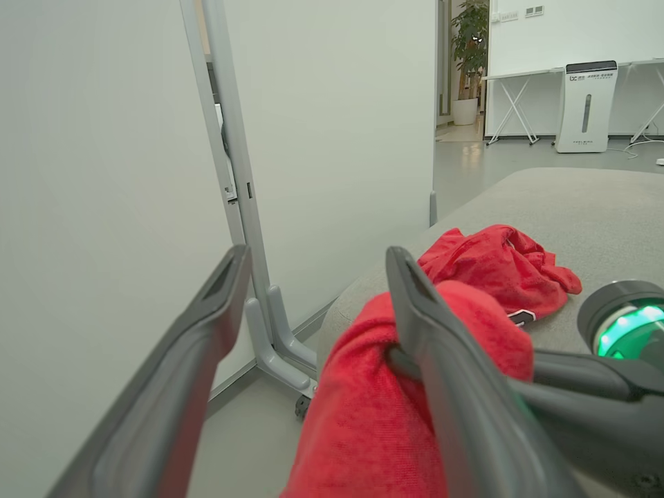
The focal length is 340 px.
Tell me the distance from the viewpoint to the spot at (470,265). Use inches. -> about 16.7 inches
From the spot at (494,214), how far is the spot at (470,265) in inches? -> about 15.9 inches
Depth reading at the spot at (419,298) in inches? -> about 3.3 inches
